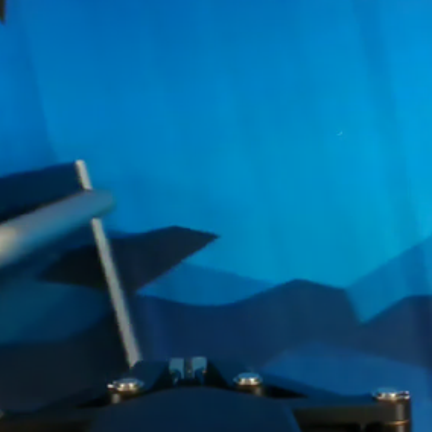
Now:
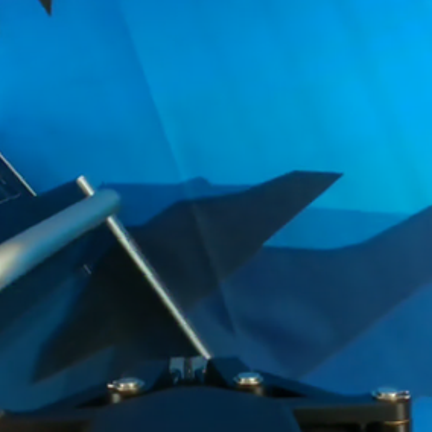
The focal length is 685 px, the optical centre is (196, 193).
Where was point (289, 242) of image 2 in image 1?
[164, 294]
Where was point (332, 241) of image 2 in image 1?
[201, 298]
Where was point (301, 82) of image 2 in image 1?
[192, 143]
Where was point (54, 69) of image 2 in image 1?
out of view
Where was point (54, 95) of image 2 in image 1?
out of view
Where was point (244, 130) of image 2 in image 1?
[132, 178]
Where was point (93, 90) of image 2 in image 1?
out of view
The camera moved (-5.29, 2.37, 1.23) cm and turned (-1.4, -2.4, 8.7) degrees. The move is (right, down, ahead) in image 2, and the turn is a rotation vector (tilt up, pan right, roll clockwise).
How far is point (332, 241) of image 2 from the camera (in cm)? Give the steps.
In image 1: (201, 298)
Lens distortion: small
With the camera's turn undone = (201, 298) rotated by (1.4, 2.4, -8.7) degrees = (244, 277)
Parallax in x = 244 - 332 = -88 px
Pixels from centre = 244 - 196 = 48 px
Depth = (focal length * move right - pixels from centre * move ahead) / parallax = (685 * (-5.29) - 48 * 1.23) / (-88) = (-3623.65 - 59.04) / (-88) = -3682.69 / (-88) = 41.8 cm
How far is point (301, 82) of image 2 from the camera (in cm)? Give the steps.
In image 1: (192, 143)
Lens distortion: small
With the camera's turn undone = (192, 143) rotated by (1.4, 2.4, -8.7) degrees = (212, 125)
Parallax in x = 212 - 301 = -89 px
Pixels from centre = 212 - 196 = 16 px
Depth = (focal length * move right - pixels from centre * move ahead) / parallax = (685 * (-5.29) - 16 * 1.23) / (-89) = (-3623.65 - 19.68) / (-89) = -3643.33 / (-89) = 40.9 cm
